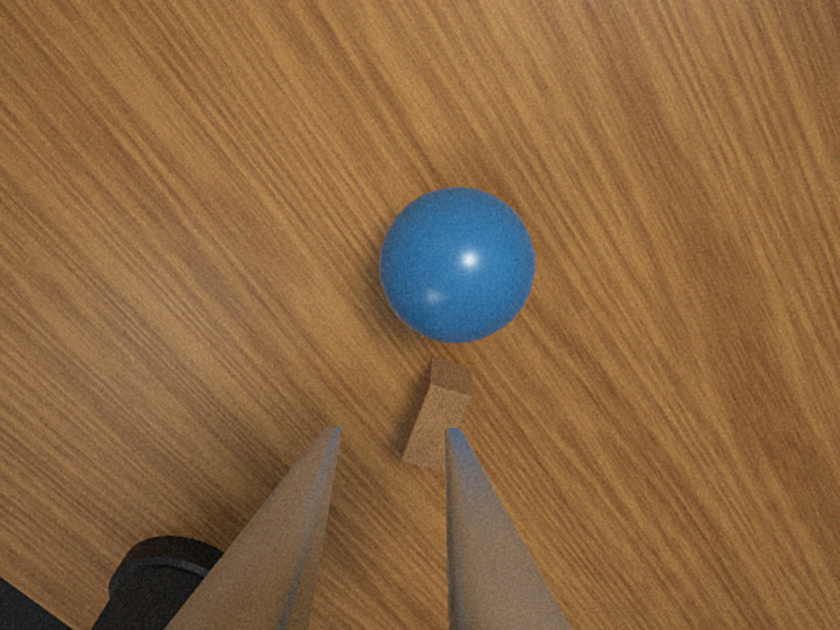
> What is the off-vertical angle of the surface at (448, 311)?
About 78°.
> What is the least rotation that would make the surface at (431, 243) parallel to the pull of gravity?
About 51°.
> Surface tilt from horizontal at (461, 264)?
About 23°.
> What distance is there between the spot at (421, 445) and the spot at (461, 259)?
About 4.8 inches.
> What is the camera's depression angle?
About 64°.
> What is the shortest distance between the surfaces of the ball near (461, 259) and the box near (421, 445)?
About 1.2 inches.
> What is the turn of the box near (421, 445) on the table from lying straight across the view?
About 73°.
